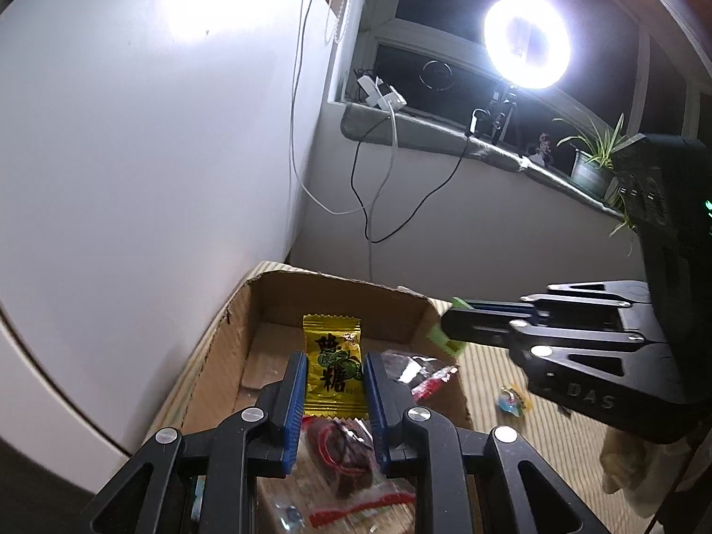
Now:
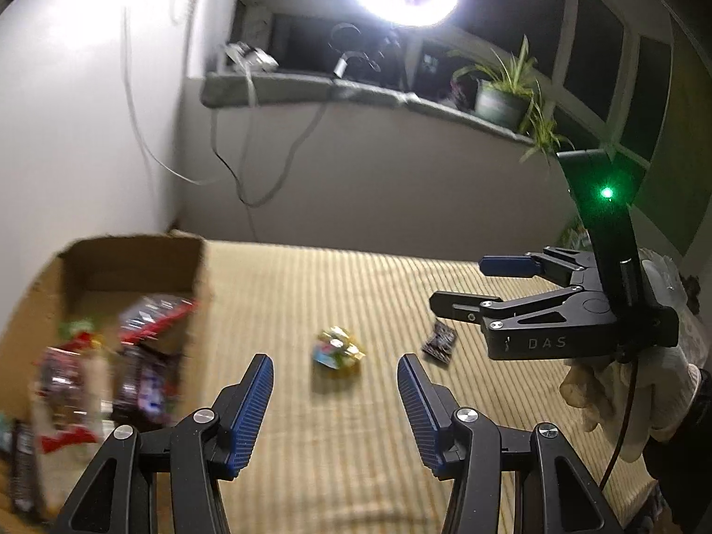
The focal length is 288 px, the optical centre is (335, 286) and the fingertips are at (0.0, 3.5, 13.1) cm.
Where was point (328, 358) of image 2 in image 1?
[513, 408]
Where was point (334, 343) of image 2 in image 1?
[514, 396]
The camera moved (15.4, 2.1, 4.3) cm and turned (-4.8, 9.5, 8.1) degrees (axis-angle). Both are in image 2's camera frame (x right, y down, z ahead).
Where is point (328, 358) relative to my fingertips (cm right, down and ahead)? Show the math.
Same point in image 1: (513, 408)
Lens distortion: too large to triangulate
Depth by eye ≈ 21.4 cm
Right of the camera ≈ -0.5 cm
Down from the camera ≈ 5.5 cm
From the fingertips = (right, down, depth) − fingertips = (-0.5, 5.5, 21.4) − (0.0, 3.5, 13.1) = (-0.5, 2.0, 8.3) cm
Between the fingers? no
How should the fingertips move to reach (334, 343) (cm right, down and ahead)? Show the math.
Same point in image 1: (514, 396)
Lens distortion: too large to triangulate
Depth by eye ≈ 22.5 cm
Right of the camera = (x − centre x) × depth ÷ focal length = (334 − 335) × 22.5 ÷ 288 = -0.1 cm
Down from the camera = (y − centre y) × depth ÷ focal length = (343 − 286) × 22.5 ÷ 288 = 4.5 cm
From the fingertips = (right, down, depth) − fingertips = (-0.1, 4.5, 22.5) − (0.0, 3.5, 13.1) = (-0.1, 1.0, 9.4) cm
Between the fingers? no
